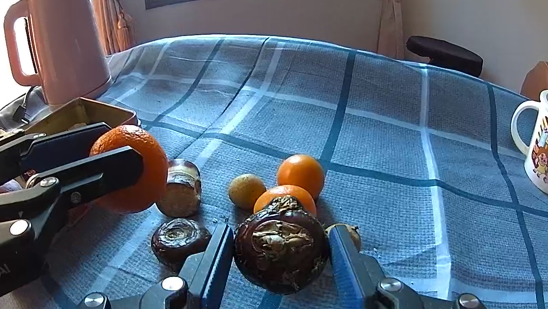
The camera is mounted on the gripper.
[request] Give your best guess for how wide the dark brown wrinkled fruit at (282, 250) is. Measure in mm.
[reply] ~41 millimeters
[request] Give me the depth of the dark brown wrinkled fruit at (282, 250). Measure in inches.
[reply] ~4.2 inches
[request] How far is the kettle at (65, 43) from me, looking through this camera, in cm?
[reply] ~31.6 centimeters
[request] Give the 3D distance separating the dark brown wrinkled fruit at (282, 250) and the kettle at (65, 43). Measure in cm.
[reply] ~47.1 centimeters
